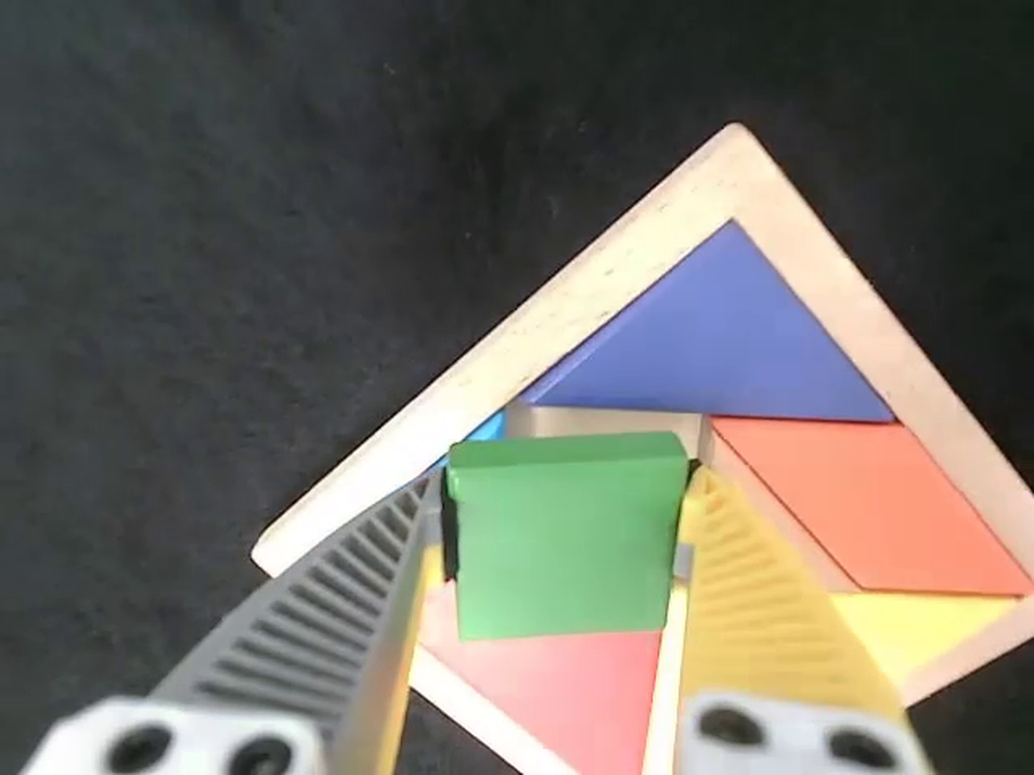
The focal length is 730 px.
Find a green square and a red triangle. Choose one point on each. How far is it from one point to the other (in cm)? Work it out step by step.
Green square: pixel (569, 520), depth ≈ 11.5 cm
Red triangle: pixel (575, 690), depth ≈ 15.6 cm
Difference across the image ≈ 4.4 cm
Depth difference = 15.6 − 11.5 = 4.1 cm
Straight-line distance = √(difference across the image² + depth difference²) = √(4.4² + 4.1²) = 6.0 cm
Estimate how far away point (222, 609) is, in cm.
15.8
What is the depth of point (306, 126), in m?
0.121
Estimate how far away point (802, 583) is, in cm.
9.8
